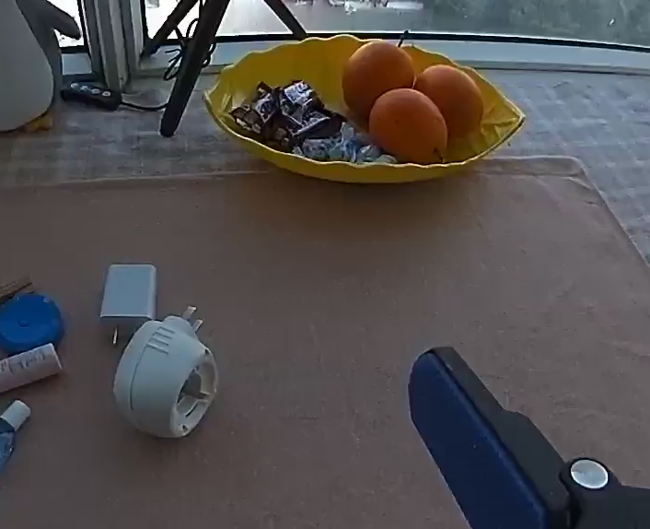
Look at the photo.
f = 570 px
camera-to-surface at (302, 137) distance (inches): 20
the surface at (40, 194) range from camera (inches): 17
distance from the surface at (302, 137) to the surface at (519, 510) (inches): 18
